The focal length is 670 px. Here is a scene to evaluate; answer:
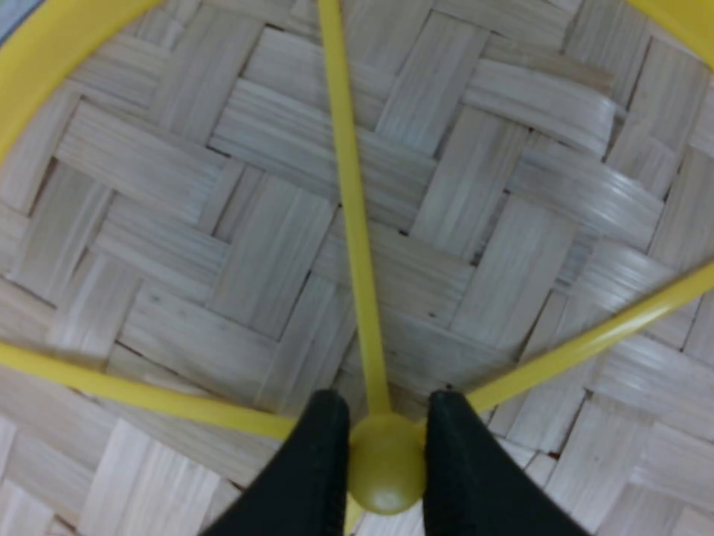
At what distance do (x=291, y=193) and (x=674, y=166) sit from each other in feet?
0.248

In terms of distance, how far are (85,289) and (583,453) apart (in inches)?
4.08

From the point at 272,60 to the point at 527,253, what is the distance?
0.063m

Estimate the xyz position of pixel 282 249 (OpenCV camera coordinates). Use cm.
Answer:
(-1.5, -0.4, 13.4)

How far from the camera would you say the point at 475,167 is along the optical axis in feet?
0.430

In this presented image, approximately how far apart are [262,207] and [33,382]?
0.058 metres

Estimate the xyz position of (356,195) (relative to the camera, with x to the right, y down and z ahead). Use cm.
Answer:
(0.0, -1.4, 13.2)

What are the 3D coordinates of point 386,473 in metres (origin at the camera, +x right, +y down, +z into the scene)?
(0.005, 0.034, 0.111)

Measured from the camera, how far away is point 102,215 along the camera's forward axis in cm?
13.7

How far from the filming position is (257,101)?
0.444ft

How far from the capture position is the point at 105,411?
0.443 ft

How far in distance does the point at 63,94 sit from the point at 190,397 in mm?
67

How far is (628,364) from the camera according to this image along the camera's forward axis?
12.9 cm

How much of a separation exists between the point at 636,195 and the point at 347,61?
6.3cm

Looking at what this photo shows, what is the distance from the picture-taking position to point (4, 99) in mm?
137

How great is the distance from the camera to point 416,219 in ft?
0.434

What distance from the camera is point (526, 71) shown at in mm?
131

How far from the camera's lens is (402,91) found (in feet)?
0.438
